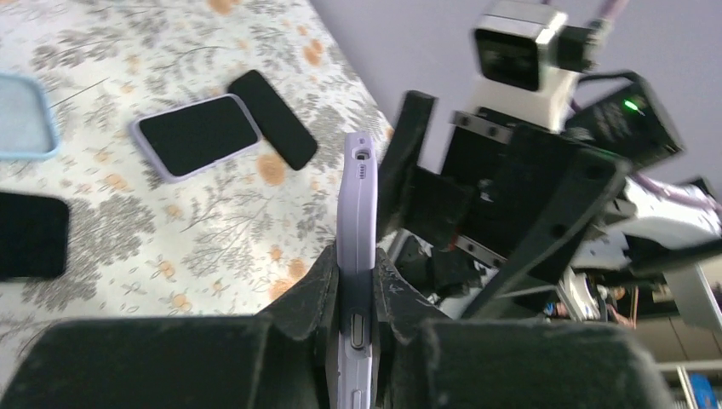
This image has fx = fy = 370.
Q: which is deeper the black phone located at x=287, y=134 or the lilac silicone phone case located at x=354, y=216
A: black phone
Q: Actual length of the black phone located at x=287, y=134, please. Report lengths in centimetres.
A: 14.9
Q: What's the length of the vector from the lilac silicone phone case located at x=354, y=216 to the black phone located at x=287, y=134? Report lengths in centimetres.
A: 45.1
